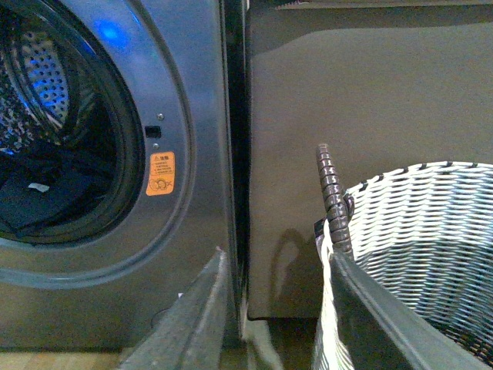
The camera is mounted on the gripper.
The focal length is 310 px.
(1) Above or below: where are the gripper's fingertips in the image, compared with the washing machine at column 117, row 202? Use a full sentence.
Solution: The gripper's fingertips appear below the washing machine at column 117, row 202 in the image.
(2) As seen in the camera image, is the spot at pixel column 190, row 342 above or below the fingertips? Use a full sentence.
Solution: In the camera image, the spot at pixel column 190, row 342 is below the fingertips.
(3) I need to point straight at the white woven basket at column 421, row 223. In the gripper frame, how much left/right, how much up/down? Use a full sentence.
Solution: In the gripper frame, pointing the fingers straight at the white woven basket at column 421, row 223 calls for a shift of 0.238 m to the right and 0.188 m down.
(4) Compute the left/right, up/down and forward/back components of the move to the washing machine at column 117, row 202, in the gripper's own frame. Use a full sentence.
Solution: In the gripper's own frame, the offset from the fingertips to the washing machine at column 117, row 202 is 0.185 m to the left, 0.155 m down and 0.275 m forward.
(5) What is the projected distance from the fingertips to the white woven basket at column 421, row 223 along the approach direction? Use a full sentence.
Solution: The along-axis distance from the fingertips to the white woven basket at column 421, row 223 works out to 0.273 m.
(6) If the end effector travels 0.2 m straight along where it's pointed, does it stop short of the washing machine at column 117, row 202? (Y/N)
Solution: Y
